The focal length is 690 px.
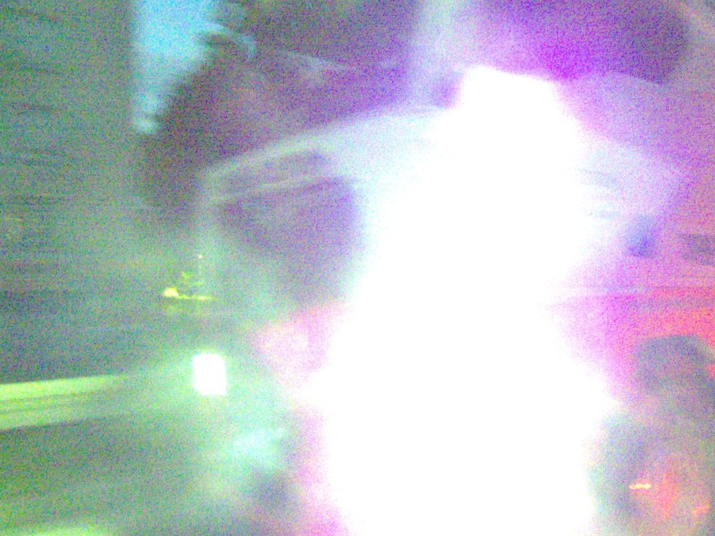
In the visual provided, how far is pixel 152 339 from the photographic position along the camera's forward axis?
655 cm

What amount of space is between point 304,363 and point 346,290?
23.6 inches

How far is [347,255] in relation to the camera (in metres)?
3.42

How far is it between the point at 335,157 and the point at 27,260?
81.6 ft

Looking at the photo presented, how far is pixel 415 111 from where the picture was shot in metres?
3.02

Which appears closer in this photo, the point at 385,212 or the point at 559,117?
the point at 559,117

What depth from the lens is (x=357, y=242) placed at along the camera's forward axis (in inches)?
130

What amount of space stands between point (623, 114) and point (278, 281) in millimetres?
2207

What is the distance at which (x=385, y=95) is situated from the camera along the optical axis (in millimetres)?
3178

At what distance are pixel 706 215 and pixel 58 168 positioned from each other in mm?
29910

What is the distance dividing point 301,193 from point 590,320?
1.79m

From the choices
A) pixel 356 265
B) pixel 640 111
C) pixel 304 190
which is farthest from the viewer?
pixel 304 190

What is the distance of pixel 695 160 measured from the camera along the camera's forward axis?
3167mm

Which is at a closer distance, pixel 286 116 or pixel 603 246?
pixel 603 246

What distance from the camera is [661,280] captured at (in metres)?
3.03

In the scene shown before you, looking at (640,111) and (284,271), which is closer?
(640,111)

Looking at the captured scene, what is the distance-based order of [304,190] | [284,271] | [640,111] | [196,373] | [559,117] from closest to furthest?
[559,117] → [640,111] → [304,190] → [284,271] → [196,373]

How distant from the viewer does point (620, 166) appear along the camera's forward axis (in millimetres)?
2876

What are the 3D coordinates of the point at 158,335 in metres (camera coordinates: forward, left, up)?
(6.71, 1.78, -0.60)

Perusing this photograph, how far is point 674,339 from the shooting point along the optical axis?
3.11m

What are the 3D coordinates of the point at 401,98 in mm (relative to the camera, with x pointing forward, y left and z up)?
(3136, -207, 737)

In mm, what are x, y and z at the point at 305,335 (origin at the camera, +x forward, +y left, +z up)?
(3963, 275, -364)

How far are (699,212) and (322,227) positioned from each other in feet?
6.28
